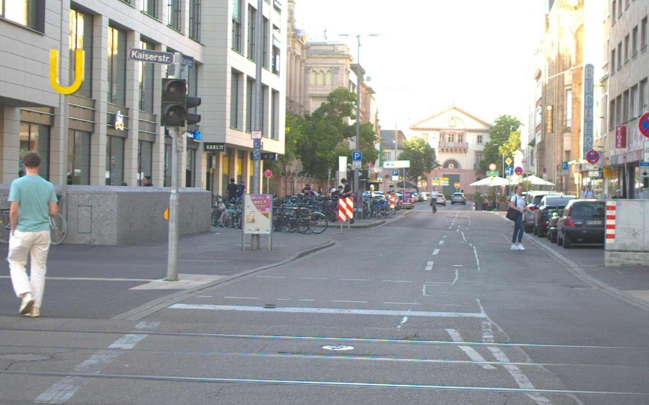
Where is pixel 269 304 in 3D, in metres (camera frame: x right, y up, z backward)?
(-0.74, -1.37, -17.64)

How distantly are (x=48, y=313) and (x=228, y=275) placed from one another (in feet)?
28.3

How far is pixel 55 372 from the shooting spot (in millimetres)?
11134

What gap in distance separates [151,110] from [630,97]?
29.7 meters

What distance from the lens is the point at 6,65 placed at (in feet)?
119

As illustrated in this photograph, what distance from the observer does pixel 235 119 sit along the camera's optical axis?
71.7 metres

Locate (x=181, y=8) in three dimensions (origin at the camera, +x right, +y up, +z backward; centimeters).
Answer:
(-684, 923, -6250)

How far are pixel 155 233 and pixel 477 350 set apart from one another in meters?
19.1

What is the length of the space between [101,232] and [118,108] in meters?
23.5

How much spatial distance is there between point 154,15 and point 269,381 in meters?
48.4

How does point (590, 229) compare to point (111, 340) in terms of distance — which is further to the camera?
point (590, 229)

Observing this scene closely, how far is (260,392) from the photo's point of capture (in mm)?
10408

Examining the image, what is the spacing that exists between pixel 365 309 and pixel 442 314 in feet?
3.39

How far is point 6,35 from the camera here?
36279 mm

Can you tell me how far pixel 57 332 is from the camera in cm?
1408

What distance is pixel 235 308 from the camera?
55.4ft

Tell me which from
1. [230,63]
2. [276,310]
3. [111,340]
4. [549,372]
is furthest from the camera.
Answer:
[230,63]

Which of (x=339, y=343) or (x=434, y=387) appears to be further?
(x=339, y=343)

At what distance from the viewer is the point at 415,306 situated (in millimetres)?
18360

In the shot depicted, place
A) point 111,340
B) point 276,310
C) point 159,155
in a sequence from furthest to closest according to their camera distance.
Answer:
1. point 159,155
2. point 276,310
3. point 111,340

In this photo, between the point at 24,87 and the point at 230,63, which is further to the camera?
the point at 230,63

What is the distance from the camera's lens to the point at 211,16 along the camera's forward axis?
235 ft

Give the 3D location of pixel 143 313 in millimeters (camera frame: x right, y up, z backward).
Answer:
(-2213, -1350, -15997)
